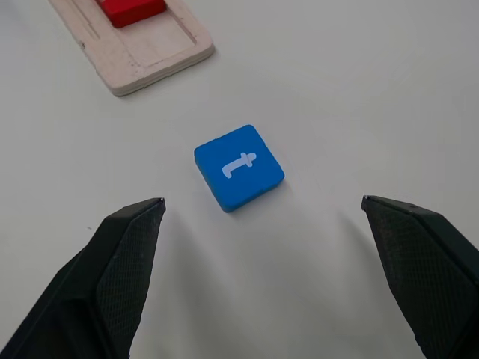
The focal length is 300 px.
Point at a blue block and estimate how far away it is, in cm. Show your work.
Position in the image: (240, 170)
Edge pixels: (207, 183), (268, 149)
Size in the image = √((268 - 207)² + (183 - 149)²) = 70 px
Physical size ≈ 3.0 cm
Depth = focal length · physical size / size in the image = 300 · 3.0 / 70 = 12.9 cm
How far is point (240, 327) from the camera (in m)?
0.112
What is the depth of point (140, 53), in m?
0.153
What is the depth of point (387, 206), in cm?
8.8
